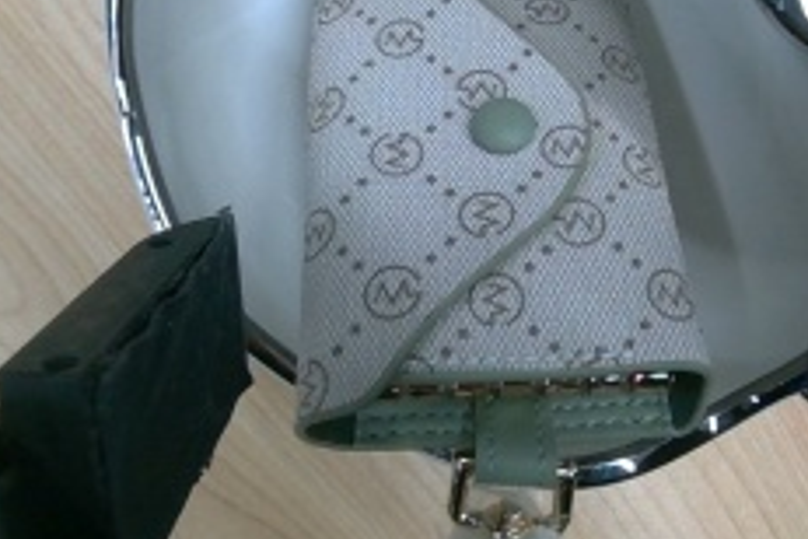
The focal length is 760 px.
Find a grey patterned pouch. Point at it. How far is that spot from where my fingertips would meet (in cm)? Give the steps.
Where the fingertips would meet: at (523, 268), depth ≈ 11.2 cm
Grey patterned pouch: at (505, 344), depth ≈ 11.0 cm
Ahead = object depth - fingertip depth = 11.0 - 11.2 = -0.2 cm
Right of the fingertips ≈ -0.3 cm
Down from the fingertips ≈ 1.1 cm
Straight-line distance = sqrt(ahead^2 + right^2 + down^2) = sqrt((-0.2)^2 + (-0.3)^2 + 1.1^2) = 1.2 cm
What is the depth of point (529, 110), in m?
0.12
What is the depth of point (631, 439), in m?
0.12
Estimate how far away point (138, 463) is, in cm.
6.9
